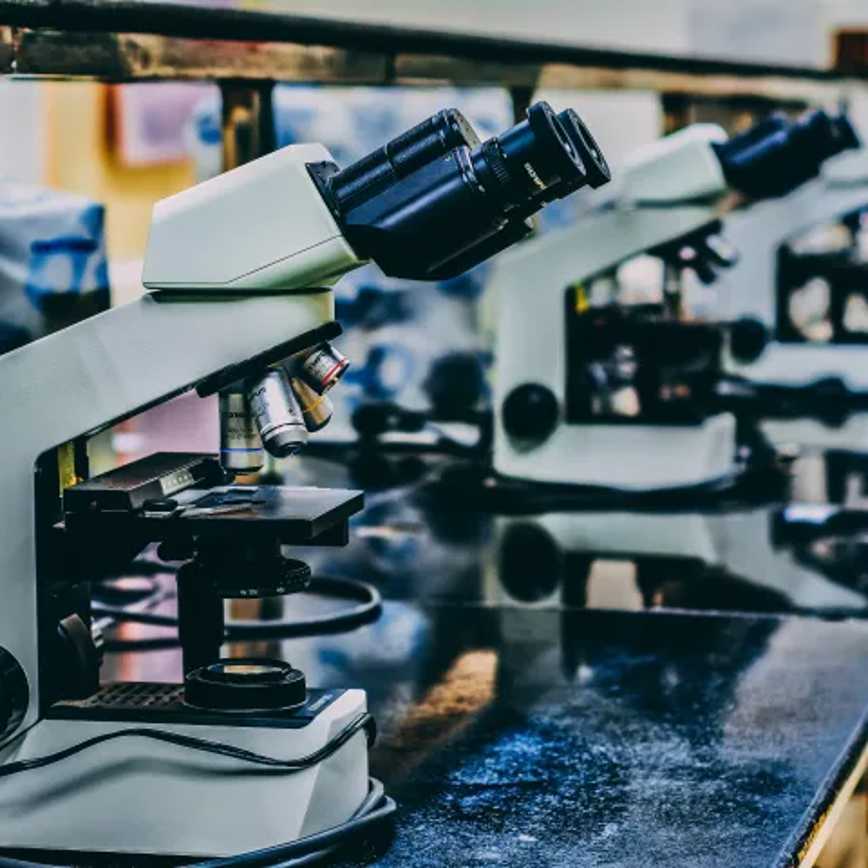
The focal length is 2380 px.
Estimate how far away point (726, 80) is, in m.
3.021
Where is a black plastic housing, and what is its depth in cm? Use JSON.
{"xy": [458, 190], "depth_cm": 116.4}
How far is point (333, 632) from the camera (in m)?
1.720
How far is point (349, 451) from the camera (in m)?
2.529
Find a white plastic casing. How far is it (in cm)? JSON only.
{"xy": [248, 230], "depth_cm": 119.4}
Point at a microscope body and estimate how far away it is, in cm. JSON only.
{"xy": [545, 331], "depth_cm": 232.2}
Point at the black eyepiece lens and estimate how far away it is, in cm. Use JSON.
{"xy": [532, 161], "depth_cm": 116.3}
